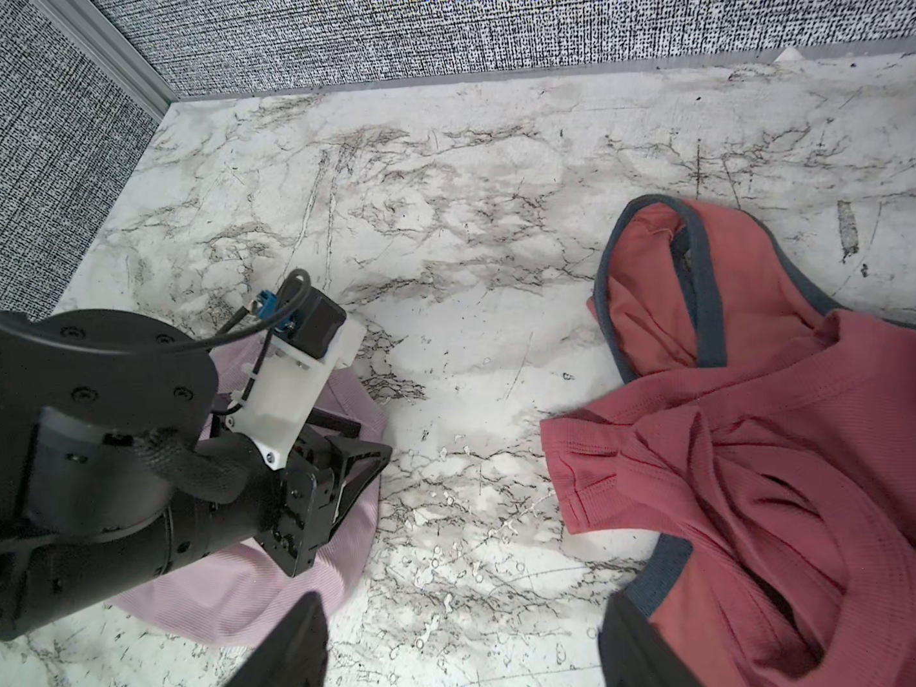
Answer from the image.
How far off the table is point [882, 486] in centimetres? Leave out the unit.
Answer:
6.3
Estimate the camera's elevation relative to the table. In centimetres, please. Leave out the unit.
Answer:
30.4
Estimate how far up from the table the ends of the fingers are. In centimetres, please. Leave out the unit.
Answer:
20.3
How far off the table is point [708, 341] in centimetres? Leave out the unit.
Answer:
1.9
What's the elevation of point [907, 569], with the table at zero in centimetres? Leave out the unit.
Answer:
7.4
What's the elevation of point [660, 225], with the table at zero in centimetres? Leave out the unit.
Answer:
1.7
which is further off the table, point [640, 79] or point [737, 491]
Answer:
point [737, 491]
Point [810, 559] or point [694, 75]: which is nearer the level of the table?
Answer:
point [694, 75]
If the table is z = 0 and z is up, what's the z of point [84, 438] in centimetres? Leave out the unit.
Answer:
21.6
